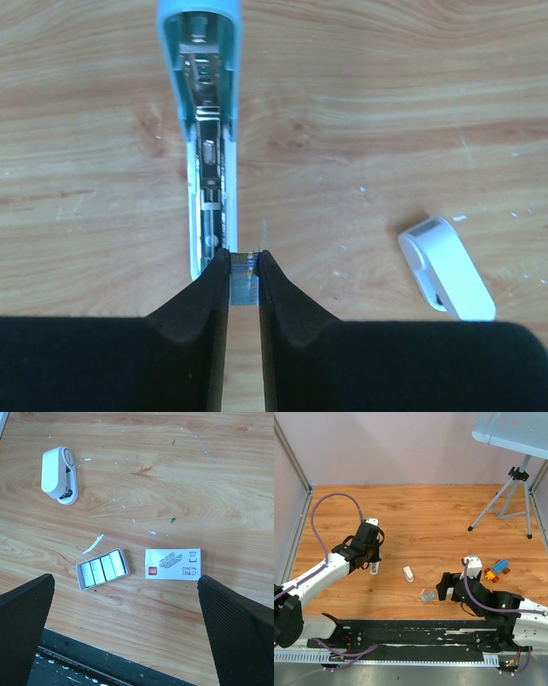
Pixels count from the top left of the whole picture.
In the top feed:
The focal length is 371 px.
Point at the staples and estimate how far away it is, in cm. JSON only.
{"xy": [244, 279], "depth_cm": 14.5}
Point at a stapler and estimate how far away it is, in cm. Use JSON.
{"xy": [211, 129], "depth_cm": 18.9}
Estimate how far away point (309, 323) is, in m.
0.076
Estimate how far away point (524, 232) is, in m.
0.250
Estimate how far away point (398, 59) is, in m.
0.230
